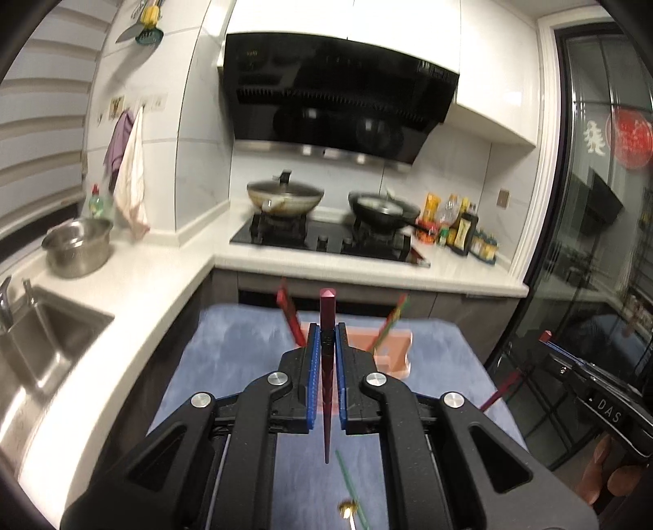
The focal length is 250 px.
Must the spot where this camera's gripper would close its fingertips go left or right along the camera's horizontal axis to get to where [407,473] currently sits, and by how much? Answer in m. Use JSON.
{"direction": "right", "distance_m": 0.019}

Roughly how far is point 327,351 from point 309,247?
0.795 meters

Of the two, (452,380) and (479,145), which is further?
(479,145)

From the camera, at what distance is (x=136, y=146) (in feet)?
1.803

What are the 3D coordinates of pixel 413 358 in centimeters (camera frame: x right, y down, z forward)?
(20.3, 22.1, 53.6)

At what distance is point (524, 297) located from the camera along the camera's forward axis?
0.929 meters

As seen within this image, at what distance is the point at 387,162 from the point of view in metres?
1.159

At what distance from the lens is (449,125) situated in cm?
113.4

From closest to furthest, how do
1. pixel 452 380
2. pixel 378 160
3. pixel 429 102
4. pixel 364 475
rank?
pixel 364 475
pixel 452 380
pixel 429 102
pixel 378 160

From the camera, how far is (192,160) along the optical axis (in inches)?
28.77

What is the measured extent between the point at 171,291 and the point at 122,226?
449 millimetres

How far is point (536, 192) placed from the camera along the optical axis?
83.8 centimetres

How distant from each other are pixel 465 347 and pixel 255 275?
676mm

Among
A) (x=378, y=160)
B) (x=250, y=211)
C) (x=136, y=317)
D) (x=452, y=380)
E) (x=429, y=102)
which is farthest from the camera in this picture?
(x=250, y=211)

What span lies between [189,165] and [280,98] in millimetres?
478

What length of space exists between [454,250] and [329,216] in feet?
2.200

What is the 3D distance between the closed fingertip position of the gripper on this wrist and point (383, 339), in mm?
278

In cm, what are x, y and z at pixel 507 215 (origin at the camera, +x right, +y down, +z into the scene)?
(96.2, -26.1, 107.0)

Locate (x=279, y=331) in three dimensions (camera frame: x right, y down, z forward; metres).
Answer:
(-0.112, 0.156, 0.563)

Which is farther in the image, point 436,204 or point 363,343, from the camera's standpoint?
point 436,204

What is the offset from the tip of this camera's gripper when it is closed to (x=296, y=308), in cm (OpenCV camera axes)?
(-10.8, 11.7, 73.1)

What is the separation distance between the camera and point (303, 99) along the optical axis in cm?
88.2

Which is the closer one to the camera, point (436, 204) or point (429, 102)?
point (429, 102)

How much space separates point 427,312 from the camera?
2.979ft

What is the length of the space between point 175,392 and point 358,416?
44.4cm

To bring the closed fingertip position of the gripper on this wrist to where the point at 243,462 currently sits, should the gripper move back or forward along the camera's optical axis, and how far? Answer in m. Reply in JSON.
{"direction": "back", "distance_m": 0.087}

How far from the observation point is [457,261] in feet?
3.455
